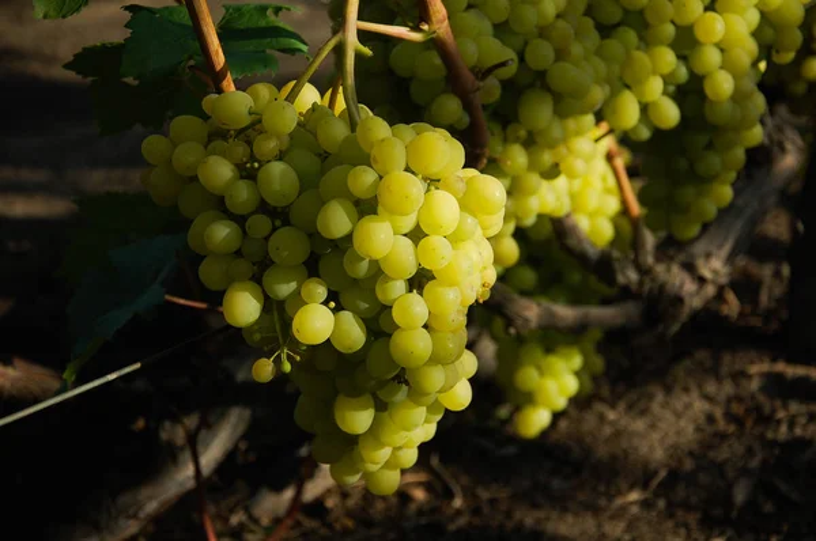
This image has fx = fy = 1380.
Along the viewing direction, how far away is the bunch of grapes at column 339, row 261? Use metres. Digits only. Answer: 0.605
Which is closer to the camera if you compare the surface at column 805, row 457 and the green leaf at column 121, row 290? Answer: green leaf at column 121, row 290
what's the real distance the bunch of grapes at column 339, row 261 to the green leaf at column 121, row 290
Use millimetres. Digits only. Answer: 205
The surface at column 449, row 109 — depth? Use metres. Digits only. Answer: 0.713
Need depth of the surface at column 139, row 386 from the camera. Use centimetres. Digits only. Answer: 92.7
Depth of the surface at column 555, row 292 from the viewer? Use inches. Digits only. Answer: 38.5
